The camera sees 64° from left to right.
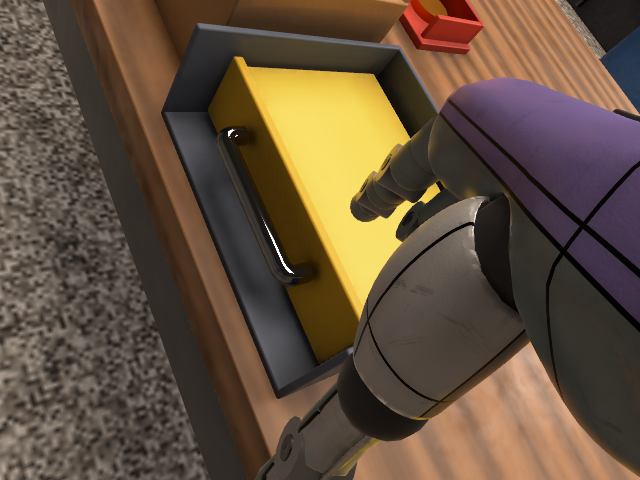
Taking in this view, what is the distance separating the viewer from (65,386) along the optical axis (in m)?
1.074

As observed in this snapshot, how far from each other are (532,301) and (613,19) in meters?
5.090

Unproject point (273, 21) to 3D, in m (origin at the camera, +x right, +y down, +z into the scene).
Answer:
(-0.039, -0.184, 0.427)

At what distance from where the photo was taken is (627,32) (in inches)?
162.18

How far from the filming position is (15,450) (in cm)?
97.9

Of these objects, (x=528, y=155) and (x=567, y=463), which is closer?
(x=528, y=155)

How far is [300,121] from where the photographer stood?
415 mm

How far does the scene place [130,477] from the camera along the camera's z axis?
1053mm

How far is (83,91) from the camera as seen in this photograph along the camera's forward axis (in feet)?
1.941

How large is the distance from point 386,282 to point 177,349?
436 mm

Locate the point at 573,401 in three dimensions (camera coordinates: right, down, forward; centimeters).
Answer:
(3.5, 2.2, 7.0)

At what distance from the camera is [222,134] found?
376 millimetres

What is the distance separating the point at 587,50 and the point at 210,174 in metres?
1.059

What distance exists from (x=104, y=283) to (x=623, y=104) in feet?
4.056

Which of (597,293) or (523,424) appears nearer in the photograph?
(597,293)

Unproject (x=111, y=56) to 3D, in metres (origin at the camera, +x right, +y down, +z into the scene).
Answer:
(-0.185, -0.162, 0.449)

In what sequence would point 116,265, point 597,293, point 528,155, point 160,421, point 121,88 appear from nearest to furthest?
point 597,293, point 528,155, point 121,88, point 160,421, point 116,265

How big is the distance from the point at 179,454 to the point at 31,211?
66.9 centimetres

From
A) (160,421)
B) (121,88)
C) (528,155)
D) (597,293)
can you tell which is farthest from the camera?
(160,421)

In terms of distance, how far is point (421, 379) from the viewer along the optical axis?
97 mm

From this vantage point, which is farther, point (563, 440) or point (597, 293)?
point (563, 440)

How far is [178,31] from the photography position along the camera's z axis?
1.549 feet

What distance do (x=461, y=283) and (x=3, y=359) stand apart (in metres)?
1.192
